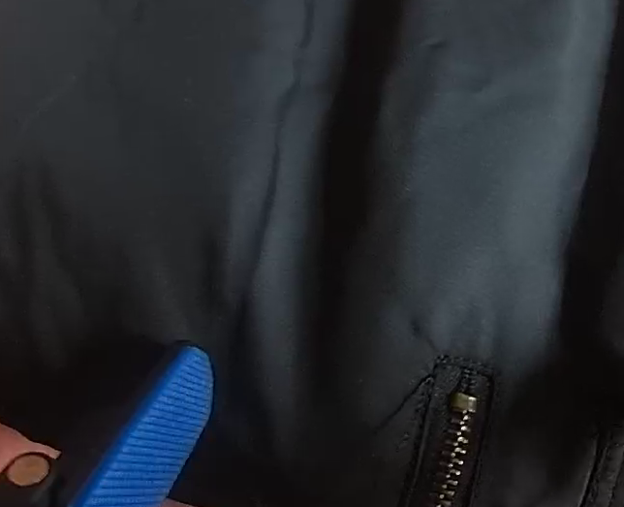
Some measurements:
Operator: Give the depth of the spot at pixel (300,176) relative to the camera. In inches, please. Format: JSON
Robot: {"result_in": 5.3}
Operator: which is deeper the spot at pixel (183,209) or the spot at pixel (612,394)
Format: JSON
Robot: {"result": "spot at pixel (183,209)"}
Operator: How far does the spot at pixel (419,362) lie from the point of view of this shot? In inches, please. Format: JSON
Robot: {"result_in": 4.6}
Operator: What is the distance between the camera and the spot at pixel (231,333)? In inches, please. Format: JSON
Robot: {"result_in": 5.1}
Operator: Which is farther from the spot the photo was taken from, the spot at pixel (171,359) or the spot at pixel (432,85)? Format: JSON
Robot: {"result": "spot at pixel (432,85)"}
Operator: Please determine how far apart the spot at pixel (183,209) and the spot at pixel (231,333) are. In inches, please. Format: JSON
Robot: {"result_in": 1.2}
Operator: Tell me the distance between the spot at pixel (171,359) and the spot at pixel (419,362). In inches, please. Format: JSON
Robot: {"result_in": 1.9}
